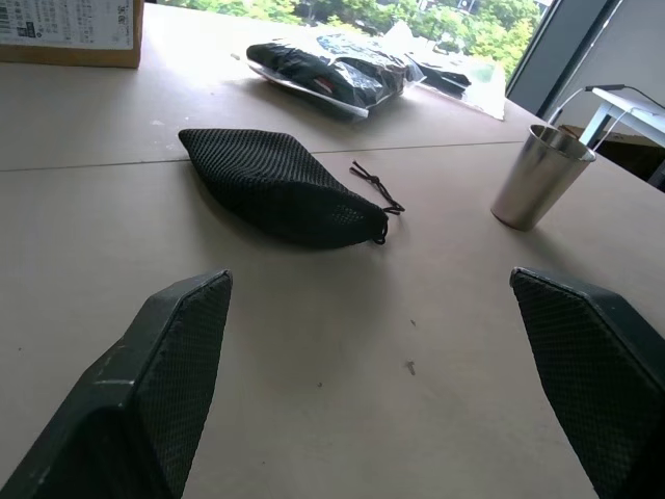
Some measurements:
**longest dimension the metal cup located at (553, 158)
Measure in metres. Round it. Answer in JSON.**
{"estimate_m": 0.09}

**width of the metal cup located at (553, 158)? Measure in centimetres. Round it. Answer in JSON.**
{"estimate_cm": 5}

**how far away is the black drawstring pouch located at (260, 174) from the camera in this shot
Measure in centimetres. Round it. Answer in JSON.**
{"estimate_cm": 25}

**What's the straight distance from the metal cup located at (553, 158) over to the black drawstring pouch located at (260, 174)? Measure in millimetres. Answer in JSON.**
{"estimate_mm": 231}

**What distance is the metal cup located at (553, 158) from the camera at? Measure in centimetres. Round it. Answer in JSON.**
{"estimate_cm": 32}

